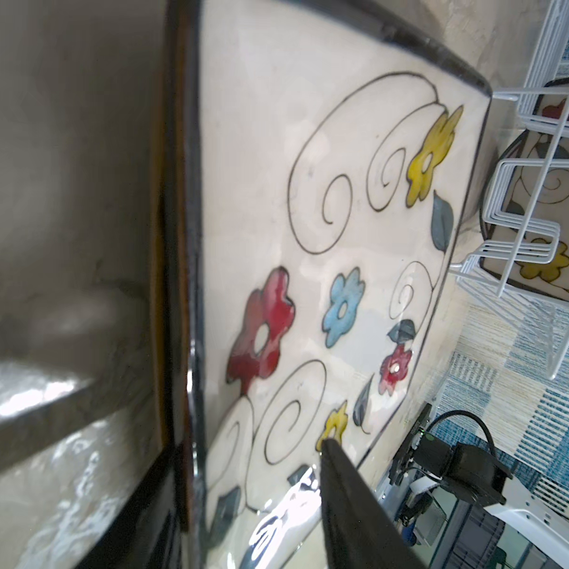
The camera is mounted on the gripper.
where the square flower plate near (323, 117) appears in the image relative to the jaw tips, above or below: above
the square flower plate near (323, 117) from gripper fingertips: 91 mm
